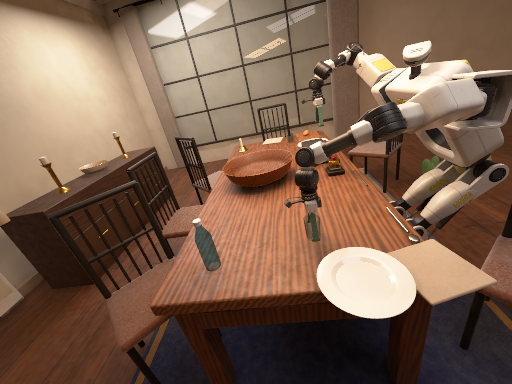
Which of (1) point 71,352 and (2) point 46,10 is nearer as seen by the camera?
(1) point 71,352

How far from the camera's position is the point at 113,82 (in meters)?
4.173

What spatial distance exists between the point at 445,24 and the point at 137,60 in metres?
5.537

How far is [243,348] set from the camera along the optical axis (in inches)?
54.72

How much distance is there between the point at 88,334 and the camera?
1.730 m

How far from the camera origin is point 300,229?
1.097 m

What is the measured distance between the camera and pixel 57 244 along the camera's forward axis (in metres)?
2.019

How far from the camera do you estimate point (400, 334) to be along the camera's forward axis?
916 millimetres

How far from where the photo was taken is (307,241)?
3.314 feet

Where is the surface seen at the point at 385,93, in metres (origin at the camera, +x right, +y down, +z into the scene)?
(0.739, -0.562, 1.298)

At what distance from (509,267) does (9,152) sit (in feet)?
13.370

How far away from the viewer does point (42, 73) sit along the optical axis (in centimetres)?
290.6

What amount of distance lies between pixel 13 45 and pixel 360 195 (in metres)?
4.023

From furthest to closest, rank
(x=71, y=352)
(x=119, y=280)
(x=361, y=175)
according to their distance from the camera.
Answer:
(x=119, y=280)
(x=71, y=352)
(x=361, y=175)

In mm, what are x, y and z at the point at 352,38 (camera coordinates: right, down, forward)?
(1678, -2669, 3955)

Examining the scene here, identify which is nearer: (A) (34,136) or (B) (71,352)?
(B) (71,352)

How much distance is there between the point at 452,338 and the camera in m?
1.212

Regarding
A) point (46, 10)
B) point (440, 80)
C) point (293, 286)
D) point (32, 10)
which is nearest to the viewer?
point (293, 286)

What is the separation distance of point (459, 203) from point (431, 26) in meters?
4.484

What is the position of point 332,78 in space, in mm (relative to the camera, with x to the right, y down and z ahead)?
(1435, -2130, 4268)

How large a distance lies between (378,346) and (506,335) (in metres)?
0.634

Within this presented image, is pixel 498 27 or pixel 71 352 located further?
pixel 498 27

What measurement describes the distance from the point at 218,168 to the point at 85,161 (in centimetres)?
221.1
